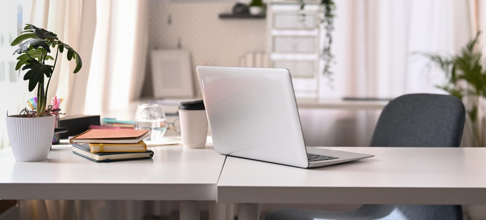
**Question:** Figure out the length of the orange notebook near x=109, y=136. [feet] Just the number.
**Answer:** 0.6

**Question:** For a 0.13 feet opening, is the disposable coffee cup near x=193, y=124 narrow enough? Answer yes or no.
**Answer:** no

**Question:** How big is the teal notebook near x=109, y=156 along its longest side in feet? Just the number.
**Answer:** 0.6

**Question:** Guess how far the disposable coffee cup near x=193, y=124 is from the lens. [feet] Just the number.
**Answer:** 5.5

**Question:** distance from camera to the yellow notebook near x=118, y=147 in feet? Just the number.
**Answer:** 5.0

